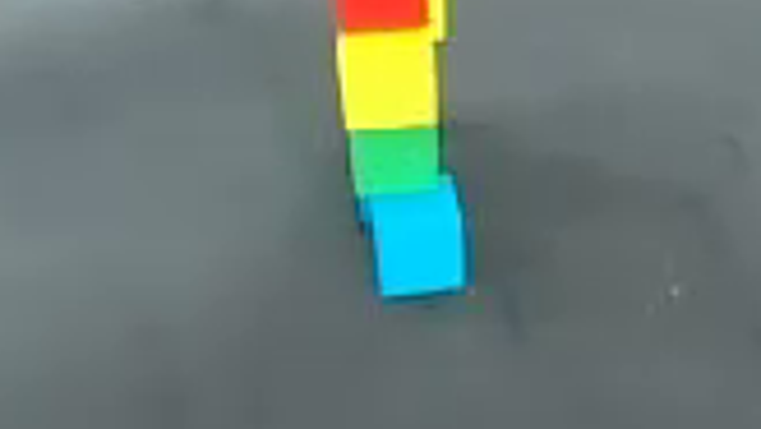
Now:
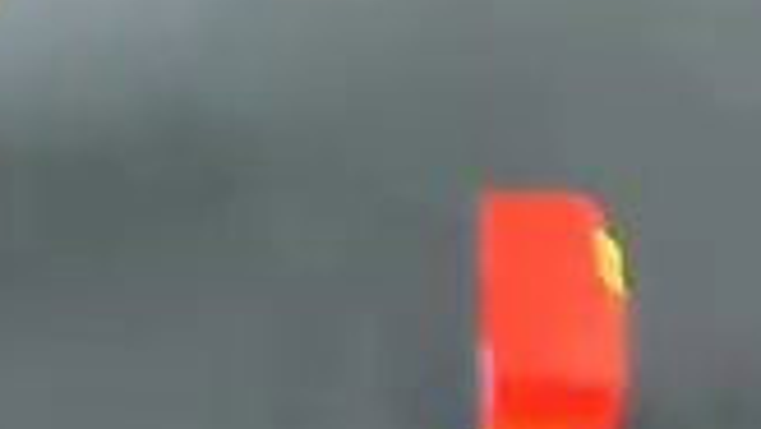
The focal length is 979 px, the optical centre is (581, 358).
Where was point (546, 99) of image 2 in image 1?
out of view
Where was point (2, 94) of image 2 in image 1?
out of view
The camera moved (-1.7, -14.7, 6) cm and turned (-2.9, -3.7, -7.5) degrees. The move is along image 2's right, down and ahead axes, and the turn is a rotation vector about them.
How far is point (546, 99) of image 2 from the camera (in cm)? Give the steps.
Same point in image 1: out of view, so can't triangulate
Depth: about 48.4 cm
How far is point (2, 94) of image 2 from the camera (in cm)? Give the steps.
Same point in image 1: out of view, so can't triangulate
Depth: about 46.4 cm
